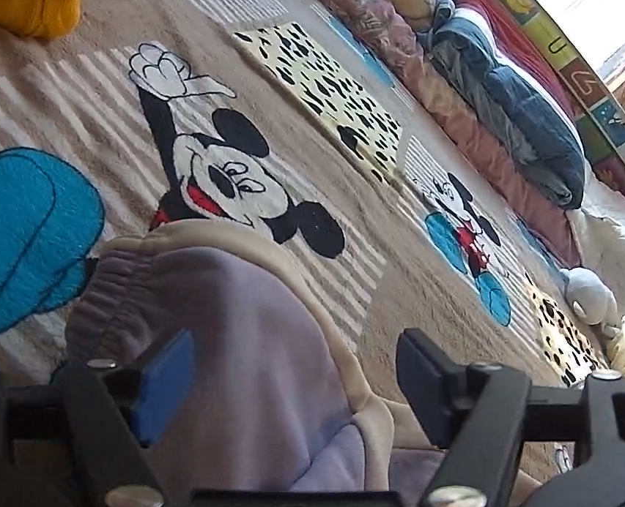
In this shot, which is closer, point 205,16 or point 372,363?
point 372,363

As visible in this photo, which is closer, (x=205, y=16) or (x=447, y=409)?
(x=447, y=409)

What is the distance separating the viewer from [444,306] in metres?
0.550

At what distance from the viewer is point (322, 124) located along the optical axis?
0.629 m

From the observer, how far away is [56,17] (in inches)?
12.67

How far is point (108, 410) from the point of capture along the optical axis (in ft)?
0.270

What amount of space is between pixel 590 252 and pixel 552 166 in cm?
24.9

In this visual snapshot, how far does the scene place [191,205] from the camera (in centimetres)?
35.2

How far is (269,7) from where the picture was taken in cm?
82.2

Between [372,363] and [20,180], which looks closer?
[20,180]

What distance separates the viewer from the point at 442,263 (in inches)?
25.27

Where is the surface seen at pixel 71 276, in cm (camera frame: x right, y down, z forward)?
(-11.6, 1.3, 24.6)

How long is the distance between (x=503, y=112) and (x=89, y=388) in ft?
4.155

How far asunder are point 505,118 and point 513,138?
53mm

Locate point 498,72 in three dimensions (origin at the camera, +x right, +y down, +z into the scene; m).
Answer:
(0.446, -0.423, 1.195)

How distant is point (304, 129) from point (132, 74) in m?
0.225

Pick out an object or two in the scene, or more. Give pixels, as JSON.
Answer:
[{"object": "lilac garment", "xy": [236, 328]}]

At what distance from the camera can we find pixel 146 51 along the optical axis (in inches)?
17.32
